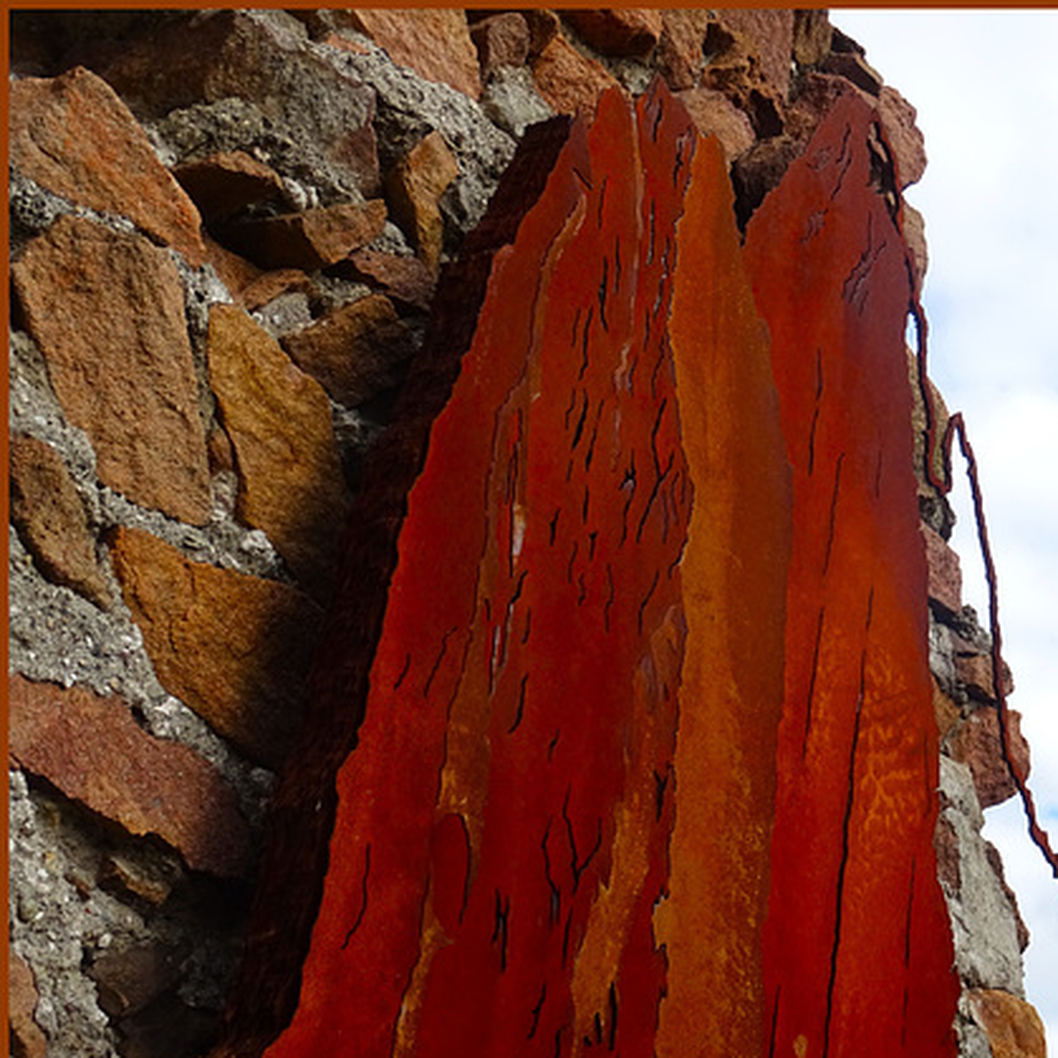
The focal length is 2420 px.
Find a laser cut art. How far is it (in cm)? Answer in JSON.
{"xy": [622, 728], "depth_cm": 380.7}
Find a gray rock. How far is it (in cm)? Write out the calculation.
Pixel: (978, 895)
Edges: (948, 758), (996, 988)
Size in the image = sqrt((996 - 948)^2 + (988 - 758)^2) = 235 px
Actual size: about 44.3 cm
Distance = focal length * actual size / size in the image = 2420 * 44.3 / 235 = 456.2 cm
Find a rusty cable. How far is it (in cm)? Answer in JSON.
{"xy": [996, 655], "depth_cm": 463.2}
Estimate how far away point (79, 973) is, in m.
3.584
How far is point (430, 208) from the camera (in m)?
4.157
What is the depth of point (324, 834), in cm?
361.5
